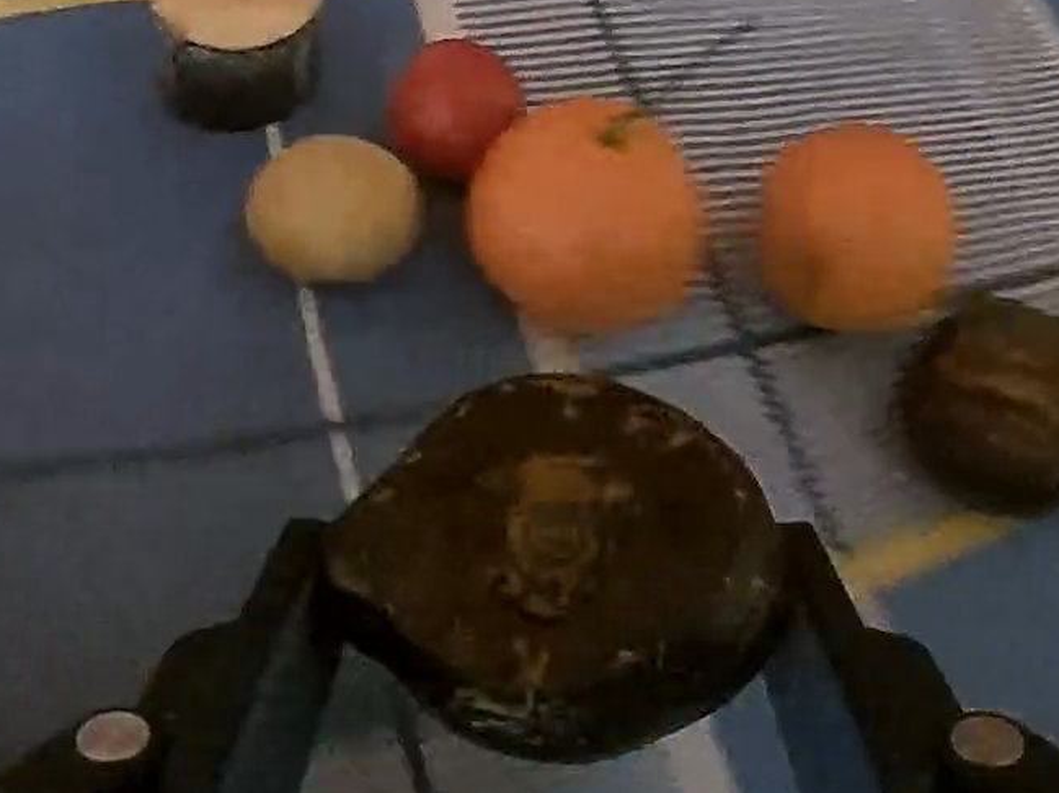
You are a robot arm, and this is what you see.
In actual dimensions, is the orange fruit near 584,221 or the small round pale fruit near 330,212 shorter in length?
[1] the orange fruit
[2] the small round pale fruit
2
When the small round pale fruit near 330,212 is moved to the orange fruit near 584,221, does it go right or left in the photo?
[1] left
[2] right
2
